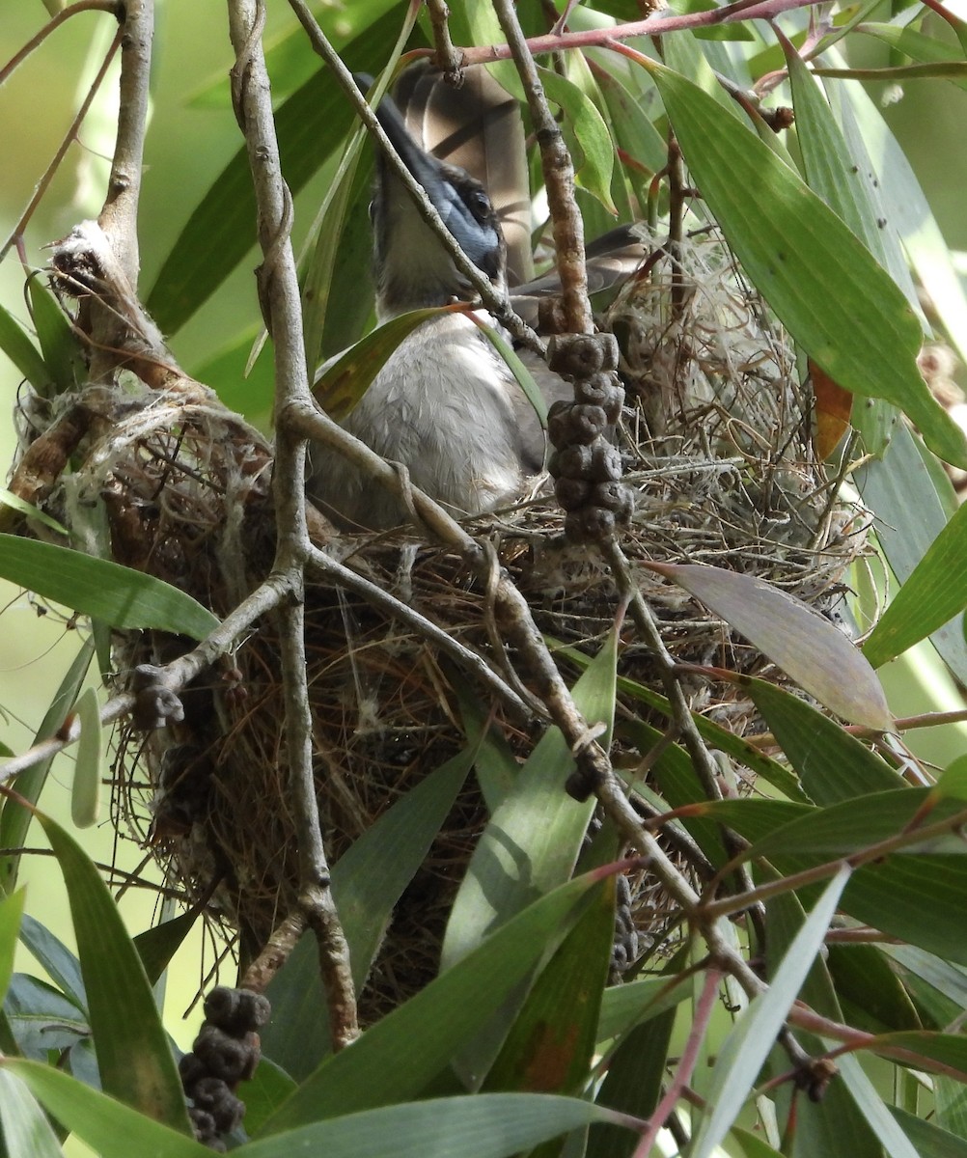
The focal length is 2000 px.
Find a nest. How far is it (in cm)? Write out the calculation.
Position in the image: (396, 676)
Opposite edges: (118, 775), (807, 410)
Size in pixels = sqrt((807 - 118)^2 + (775 - 410)^2) = 780 px
Physical size: about 17.6 cm
Distance = focal length * physical size / size in pixels = 2000 * 17.6 / 780 = 45.1 cm
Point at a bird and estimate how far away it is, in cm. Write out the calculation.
Position in the image: (446, 352)
Opposite edges: (400, 522), (481, 70)
Size in pixels = sqrt((481 - 400)^2 + (522 - 70)^2) = 459 px
Physical size: about 11.8 cm
Distance = focal length * physical size / size in pixels = 2000 * 11.8 / 459 = 51.4 cm
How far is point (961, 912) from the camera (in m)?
0.332
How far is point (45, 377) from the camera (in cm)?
44.9
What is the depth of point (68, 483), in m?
0.431
